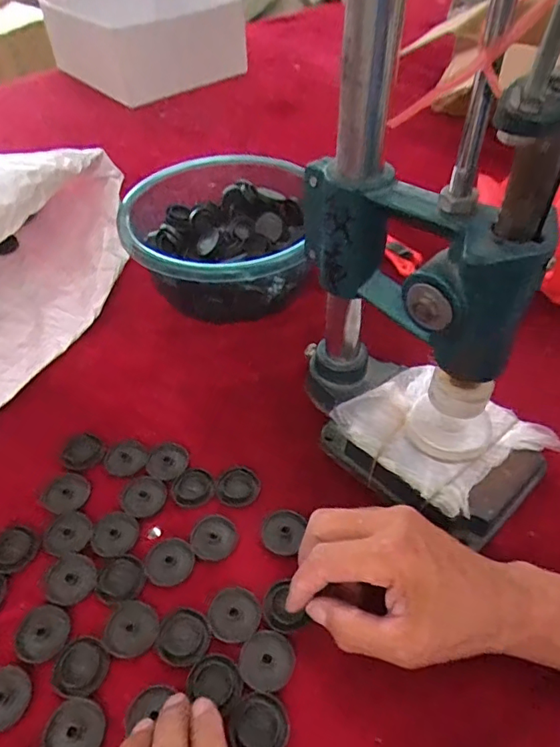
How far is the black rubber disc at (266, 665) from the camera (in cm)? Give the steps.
Endpoints: (265, 629), (265, 693)
True span ≈ 3.9 cm
Span in the image = 693 - 629 = 64 px
Focal length ≈ 520 px
Distance from the camera = focal length · true span / span in the image = 520 · 3.9 / 64 = 31.7 cm
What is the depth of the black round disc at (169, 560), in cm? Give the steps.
Endpoints: (143, 562), (195, 562)
True span ≈ 3.6 cm
Span in the image = 195 - 143 = 52 px
Distance from the camera = focal length · true span / span in the image = 520 · 3.6 / 52 = 36.0 cm
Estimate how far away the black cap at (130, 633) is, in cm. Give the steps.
Endpoints: (130, 600), (130, 659)
True span ≈ 3.7 cm
Span in the image = 659 - 600 = 59 px
Distance from the camera = focal length · true span / span in the image = 520 · 3.7 / 59 = 32.6 cm
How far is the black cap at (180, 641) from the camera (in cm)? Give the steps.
Endpoints: (183, 608), (183, 667)
True span ≈ 3.7 cm
Span in the image = 667 - 608 = 59 px
Distance from the camera = focal length · true span / span in the image = 520 · 3.7 / 59 = 32.6 cm
